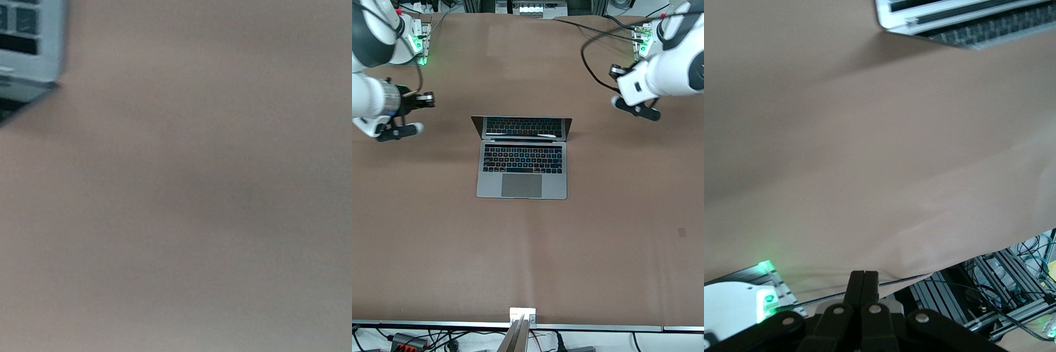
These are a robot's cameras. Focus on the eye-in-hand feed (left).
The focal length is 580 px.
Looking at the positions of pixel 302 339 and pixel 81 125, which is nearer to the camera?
pixel 81 125

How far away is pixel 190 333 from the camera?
1.461 ft

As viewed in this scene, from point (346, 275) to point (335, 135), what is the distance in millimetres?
100

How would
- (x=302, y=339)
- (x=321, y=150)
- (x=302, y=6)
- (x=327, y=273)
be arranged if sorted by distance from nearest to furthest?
(x=302, y=6), (x=321, y=150), (x=327, y=273), (x=302, y=339)

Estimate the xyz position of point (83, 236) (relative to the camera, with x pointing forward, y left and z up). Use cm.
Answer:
(42.2, 6.9, -4.5)

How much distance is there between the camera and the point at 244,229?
395 mm

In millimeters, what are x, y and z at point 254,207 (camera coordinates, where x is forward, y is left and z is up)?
(386, -50, -21)

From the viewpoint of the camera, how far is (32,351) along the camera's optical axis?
0.493m

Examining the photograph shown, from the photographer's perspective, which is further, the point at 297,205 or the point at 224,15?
the point at 297,205

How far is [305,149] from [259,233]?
6.6 centimetres

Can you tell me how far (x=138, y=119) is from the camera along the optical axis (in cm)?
37.2

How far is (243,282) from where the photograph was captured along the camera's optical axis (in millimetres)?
415

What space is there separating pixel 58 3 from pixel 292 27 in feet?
0.433

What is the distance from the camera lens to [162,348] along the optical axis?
45.9cm

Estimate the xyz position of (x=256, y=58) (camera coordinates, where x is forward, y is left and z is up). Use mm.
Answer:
(344, -44, 66)

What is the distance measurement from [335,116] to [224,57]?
71 millimetres

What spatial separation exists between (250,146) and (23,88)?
14.5 centimetres

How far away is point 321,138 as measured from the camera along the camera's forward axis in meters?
0.358

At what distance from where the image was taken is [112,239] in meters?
0.419

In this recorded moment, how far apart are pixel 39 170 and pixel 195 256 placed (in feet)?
0.415

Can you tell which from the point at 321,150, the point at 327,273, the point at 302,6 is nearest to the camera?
the point at 302,6

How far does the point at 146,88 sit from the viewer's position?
362mm

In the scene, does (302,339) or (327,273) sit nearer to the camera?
(327,273)
